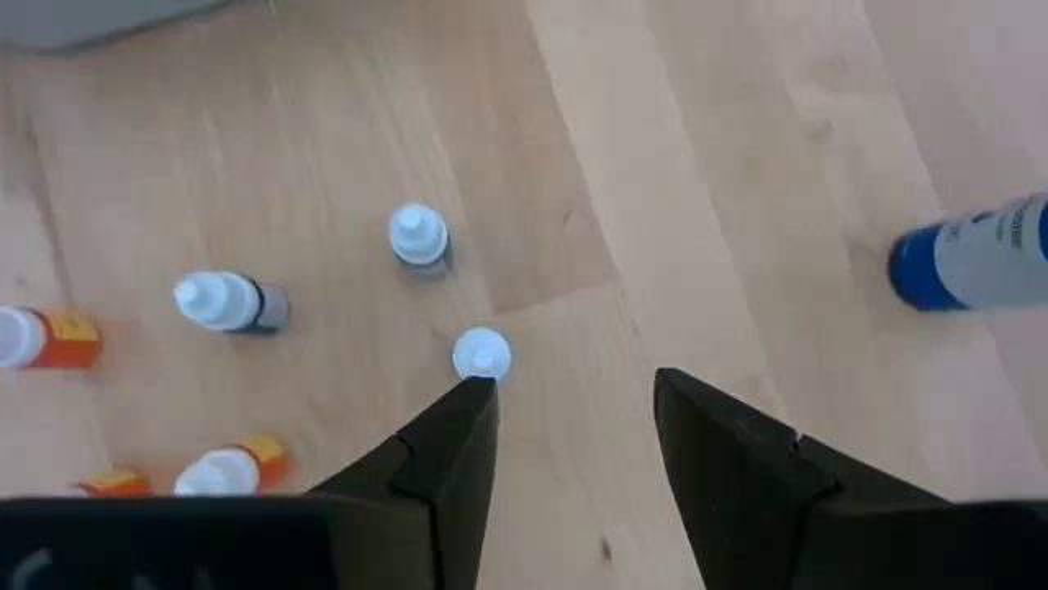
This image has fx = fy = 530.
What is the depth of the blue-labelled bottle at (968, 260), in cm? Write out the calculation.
Real span ≈ 3.4 cm
Edges: (966, 214), (972, 311)
Span in the image = √((972 − 966)² + (311 − 214)²) = 97 px
Distance = focal length × real span ÷ span in the image = 530 × 3.4 ÷ 97 = 18.6 cm
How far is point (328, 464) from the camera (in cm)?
18.1
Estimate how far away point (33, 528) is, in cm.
3.4
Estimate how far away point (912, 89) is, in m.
0.224
